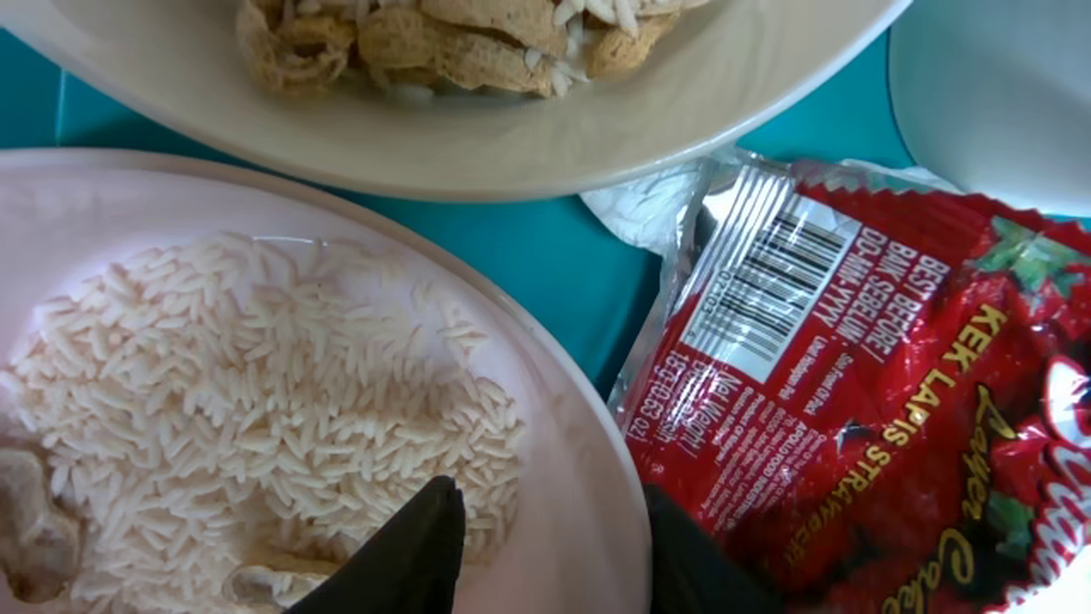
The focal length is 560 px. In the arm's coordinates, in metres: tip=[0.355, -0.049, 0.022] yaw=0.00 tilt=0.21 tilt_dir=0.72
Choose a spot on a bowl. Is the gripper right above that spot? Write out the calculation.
Bowl: pixel (752, 52)
Going straight down, the gripper lands at: (530, 459)
Gap right in the image ≈ 0.024 m
Gap up in the image ≈ 0.071 m
Image right, in the arm's axes = (cos(yaw), sin(yaw)) = (cos(0.00), sin(0.00)) = (1.000, 0.000)
Image up, in the arm's axes = (-sin(yaw), cos(yaw)) = (0.000, 1.000)
Move = gap right × image right + gap up × image up = 0.024 × (1.000, 0.000) + 0.071 × (0.000, 1.000) = (0.024, 0.071) m
Goal = tip + move = (0.355, -0.049) + (0.024, 0.071) = (0.379, 0.022) m
Length of the move = √(0.024² + 0.071²) = 0.075 m
Lined up (within 0.02 m)? 0.075 ≥ 0.02, so no
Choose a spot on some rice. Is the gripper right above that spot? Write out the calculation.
Rice: pixel (248, 425)
Going straight down, the gripper lands at: (530, 459)
Gap right in the image ≈ -0.051 m
Gap up in the image ≈ 0.011 m
Image right, in the arm's axes = (cos(yaw), sin(yaw)) = (cos(0.00), sin(0.00)) = (1.000, 0.000)
Image up, in the arm's axes = (-sin(yaw), cos(yaw)) = (0.000, 1.000)
Move = gap right × image right + gap up × image up = -0.051 × (1.000, 0.000) + 0.011 × (0.000, 1.000) = (-0.051, 0.011) m
Goal = tip + move = (0.355, -0.049) + (-0.051, 0.011) = (0.304, -0.038) m
Length of the move = √((-0.051)² + 0.011²) = 0.052 m
Lined up (within 0.02 m)? 0.052 ≥ 0.02, so no
